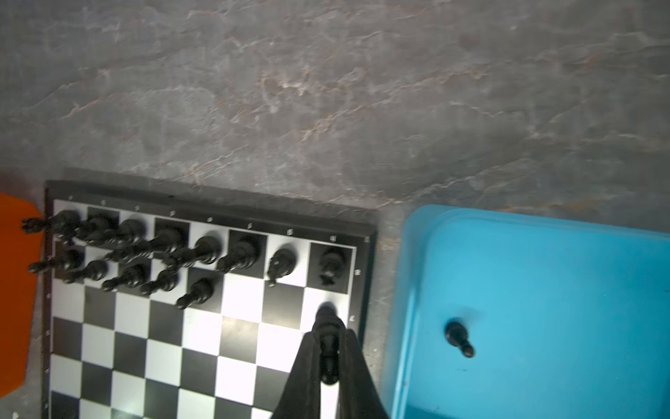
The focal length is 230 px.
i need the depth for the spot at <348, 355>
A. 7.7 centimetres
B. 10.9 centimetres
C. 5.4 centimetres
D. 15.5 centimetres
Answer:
A
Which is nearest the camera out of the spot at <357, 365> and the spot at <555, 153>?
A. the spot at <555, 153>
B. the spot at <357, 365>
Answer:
B
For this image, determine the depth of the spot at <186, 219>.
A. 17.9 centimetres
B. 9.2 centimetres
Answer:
A
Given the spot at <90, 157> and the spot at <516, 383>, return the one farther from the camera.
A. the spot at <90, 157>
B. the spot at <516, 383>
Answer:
A
